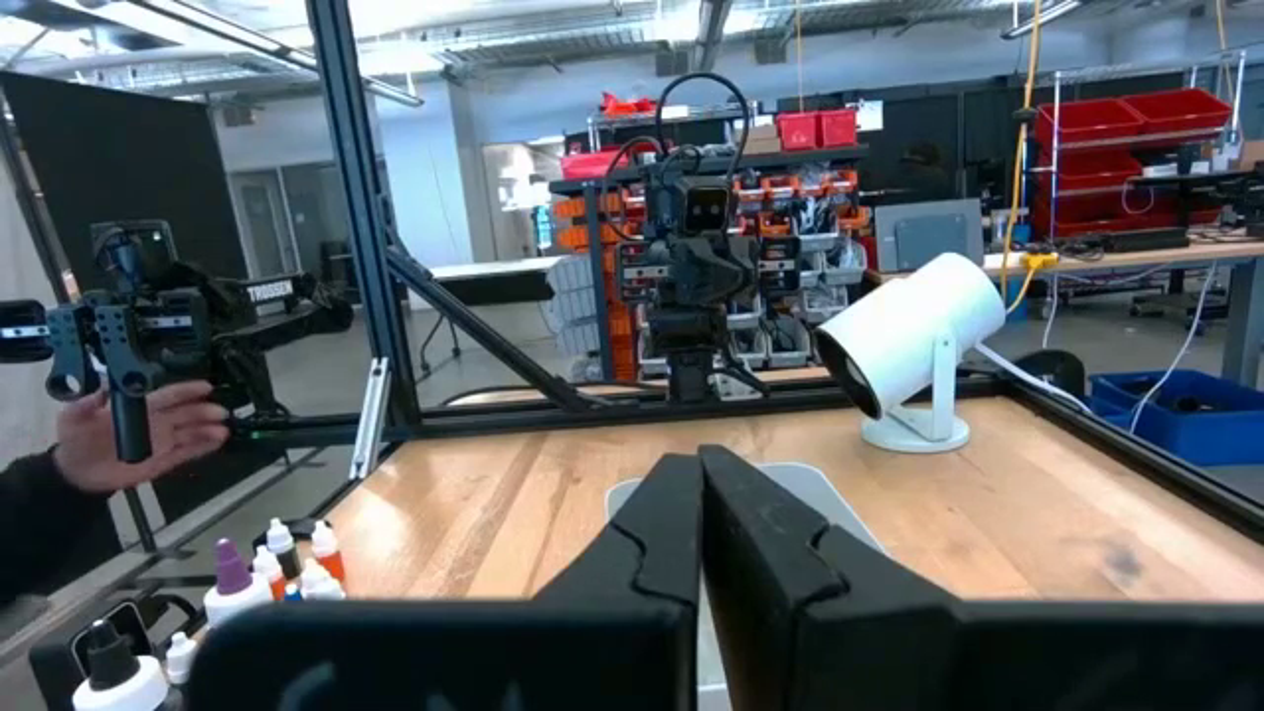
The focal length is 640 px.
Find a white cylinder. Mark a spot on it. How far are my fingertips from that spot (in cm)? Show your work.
Where the fingertips would meet: at (697, 467), depth ≈ 10.9 cm
White cylinder: at (875, 344), depth ≈ 59.1 cm
Forward = object depth - fingertip depth = 59.1 - 10.9 = 48.2 cm
Right of the fingertips ≈ 21.2 cm
Down from the fingertips ≈ -3.1 cm
Total distance = √(forward² + right² + down²) = √(48.2² + 21.2² + (-3.1)²) = 52.7 cm
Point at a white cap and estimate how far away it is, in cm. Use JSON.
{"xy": [279, 534], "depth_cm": 49.8}
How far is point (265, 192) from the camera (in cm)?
453.4
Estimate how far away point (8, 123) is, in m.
1.675
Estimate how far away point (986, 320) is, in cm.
59.2
